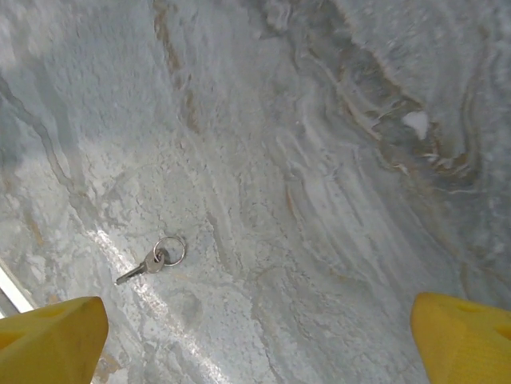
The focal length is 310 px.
How far past the fingertips, in the pointing direction, is the key at (142, 266) in meters? Answer in JSON.
Answer: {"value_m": 0.104}
In image terms, is the key at (142, 266) left of the end effector? Answer in JSON.
Answer: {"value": true}
